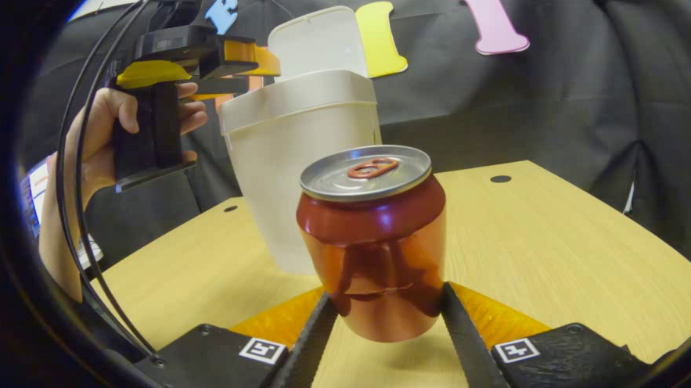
range to the pop can at (373, 244): 8.3 cm
distant one of the surface at (491, 65), the surface at (503, 343): The surface at (491, 65)
the surface at (448, 188) distance to camera: 56.1 cm
the surface at (311, 158) depth: 29.1 cm
